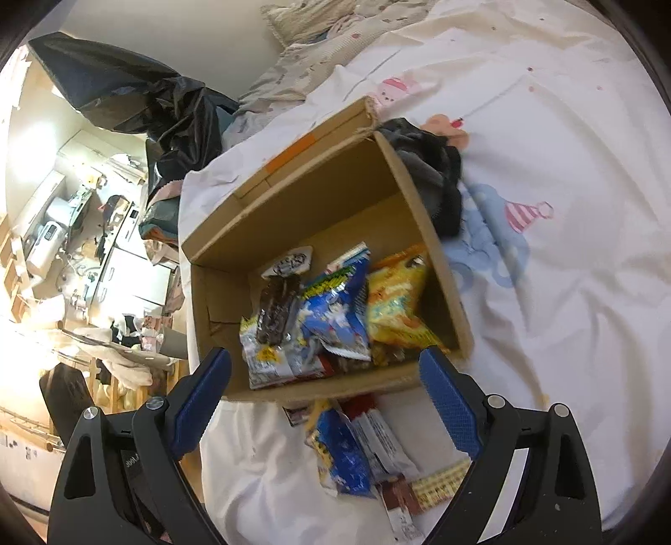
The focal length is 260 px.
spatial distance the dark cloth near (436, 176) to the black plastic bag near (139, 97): 110 cm.
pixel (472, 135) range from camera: 25 cm.
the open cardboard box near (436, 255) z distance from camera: 15 cm.
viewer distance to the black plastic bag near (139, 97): 61 cm.
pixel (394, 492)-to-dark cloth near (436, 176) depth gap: 6 cm.
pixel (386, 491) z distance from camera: 17 cm.
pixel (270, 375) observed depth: 27 cm.
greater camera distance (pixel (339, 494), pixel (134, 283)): Pixel (134, 283).
